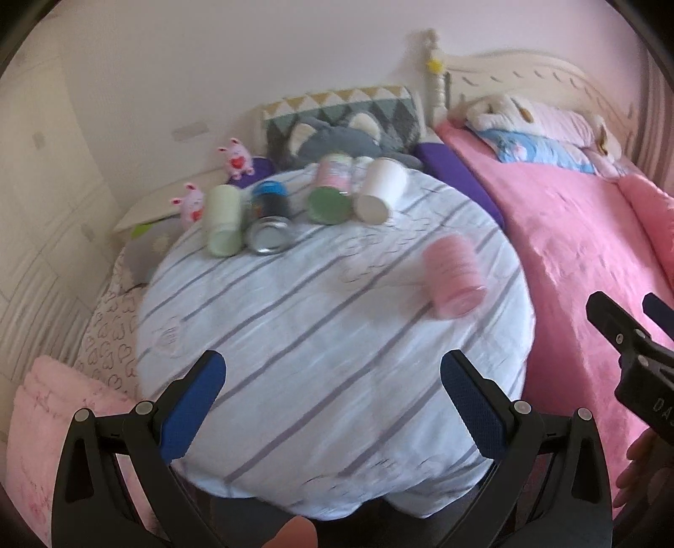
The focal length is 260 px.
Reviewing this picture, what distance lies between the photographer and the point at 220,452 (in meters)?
0.186

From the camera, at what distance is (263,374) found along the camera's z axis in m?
0.236

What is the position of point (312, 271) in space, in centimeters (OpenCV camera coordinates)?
(-2.3, -0.8, 32.0)

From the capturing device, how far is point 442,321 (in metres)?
0.241

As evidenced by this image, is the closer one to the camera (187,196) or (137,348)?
(137,348)

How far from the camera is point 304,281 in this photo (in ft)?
1.022

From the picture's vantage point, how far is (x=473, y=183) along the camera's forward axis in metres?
0.667

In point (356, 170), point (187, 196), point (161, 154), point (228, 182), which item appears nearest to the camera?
point (356, 170)

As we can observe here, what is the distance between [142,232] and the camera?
1.073 meters

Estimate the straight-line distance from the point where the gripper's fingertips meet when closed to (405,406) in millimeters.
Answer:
115

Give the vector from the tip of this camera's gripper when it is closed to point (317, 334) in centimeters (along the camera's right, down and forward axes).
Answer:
(-1.4, 2.3, 12.8)

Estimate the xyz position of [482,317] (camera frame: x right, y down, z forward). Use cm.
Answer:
(15.7, 4.1, 23.4)

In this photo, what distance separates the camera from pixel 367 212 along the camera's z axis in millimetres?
352

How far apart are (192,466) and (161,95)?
166.3cm

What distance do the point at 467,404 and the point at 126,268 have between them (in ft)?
4.861

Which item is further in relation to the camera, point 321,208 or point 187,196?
point 187,196

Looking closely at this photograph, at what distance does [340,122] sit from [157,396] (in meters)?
1.040

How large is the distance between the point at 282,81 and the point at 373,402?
133.0 centimetres

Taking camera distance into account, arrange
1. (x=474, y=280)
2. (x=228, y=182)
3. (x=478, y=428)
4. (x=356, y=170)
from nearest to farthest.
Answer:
(x=478, y=428)
(x=474, y=280)
(x=356, y=170)
(x=228, y=182)

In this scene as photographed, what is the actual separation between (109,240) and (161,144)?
883 mm

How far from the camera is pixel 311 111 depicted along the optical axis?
942mm

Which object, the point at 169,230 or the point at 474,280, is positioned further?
the point at 169,230

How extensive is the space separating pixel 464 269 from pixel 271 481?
0.259m

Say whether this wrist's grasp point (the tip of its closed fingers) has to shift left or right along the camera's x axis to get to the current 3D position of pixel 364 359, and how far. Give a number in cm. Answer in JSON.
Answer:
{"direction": "right", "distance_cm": 3.1}

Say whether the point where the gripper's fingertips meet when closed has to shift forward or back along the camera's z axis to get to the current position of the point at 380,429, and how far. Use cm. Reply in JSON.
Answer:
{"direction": "forward", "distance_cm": 5.4}

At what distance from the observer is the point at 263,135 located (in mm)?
1005

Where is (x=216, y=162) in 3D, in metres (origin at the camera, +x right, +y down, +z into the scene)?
(-0.675, -0.678, 1.313)
